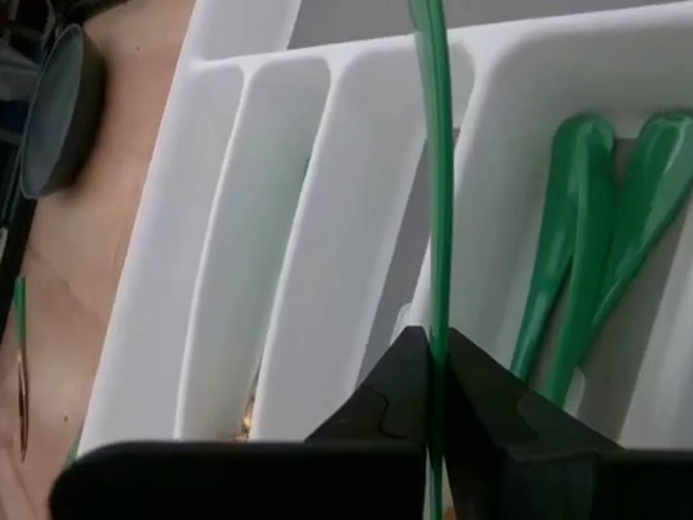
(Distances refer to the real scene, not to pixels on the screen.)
The point at (295, 25) and the point at (585, 58) sit about 18.6 centimeters from each other.
From the viewpoint, the point at (101, 113) is farther than the point at (295, 25) by approximately 24.1 centimeters.
Seen from the camera, the point at (517, 260) lies at a depth of 13.3 centimeters.
The distance from the camera to the point at (44, 71) is 59.2 centimeters.
From where the picture was taken, the point at (191, 252) is about 25.5 centimeters away.
The distance between the lens and the point at (132, 97) is 43.2 centimeters.
From where the picture was taken, the point at (585, 58) is about 10.3 centimeters away.
